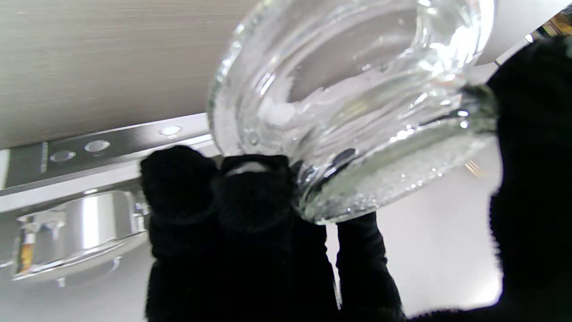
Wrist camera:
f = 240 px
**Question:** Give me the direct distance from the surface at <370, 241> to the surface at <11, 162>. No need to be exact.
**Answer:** 469mm

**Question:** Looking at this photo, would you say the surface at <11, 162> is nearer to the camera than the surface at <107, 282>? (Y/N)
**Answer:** N

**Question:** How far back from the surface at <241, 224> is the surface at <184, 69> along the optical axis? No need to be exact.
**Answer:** 265mm

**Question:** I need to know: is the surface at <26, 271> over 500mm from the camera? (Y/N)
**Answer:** N

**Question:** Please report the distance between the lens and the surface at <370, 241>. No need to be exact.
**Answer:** 117mm

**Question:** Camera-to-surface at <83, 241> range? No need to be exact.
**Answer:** 298mm

